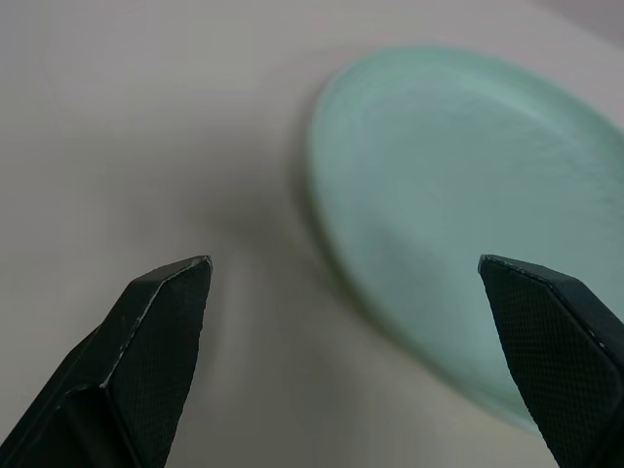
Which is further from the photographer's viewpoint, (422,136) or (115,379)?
(422,136)

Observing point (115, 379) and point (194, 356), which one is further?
point (194, 356)

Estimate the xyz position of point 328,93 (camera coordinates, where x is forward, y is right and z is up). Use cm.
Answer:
(18.8, 0.7, 7.0)

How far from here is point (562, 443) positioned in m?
0.068

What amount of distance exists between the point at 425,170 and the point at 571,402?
129 millimetres

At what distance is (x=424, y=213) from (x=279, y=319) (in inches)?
3.15

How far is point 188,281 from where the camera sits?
3.44 inches

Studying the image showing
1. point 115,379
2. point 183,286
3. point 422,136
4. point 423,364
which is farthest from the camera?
point 422,136

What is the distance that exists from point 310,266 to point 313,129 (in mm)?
69

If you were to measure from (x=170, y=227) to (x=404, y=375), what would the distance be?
90 millimetres

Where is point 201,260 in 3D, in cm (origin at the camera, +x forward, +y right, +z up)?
(9.6, -2.8, -0.6)

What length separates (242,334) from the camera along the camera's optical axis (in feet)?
0.381

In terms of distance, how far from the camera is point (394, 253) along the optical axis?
0.147 m

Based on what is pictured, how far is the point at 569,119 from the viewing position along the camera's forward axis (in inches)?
9.04

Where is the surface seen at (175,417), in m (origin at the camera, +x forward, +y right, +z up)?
(0.076, -0.027, -0.036)

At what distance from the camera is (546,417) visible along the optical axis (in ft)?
0.238

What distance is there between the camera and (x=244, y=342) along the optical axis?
11.5 centimetres

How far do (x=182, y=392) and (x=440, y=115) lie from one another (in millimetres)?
186

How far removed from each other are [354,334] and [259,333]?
3.1 cm

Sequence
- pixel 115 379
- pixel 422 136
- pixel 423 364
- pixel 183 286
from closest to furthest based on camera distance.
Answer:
pixel 115 379, pixel 183 286, pixel 423 364, pixel 422 136

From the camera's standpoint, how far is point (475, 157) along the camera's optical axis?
0.197 m

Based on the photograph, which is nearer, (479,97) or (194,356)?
(194,356)

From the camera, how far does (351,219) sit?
15.0 centimetres
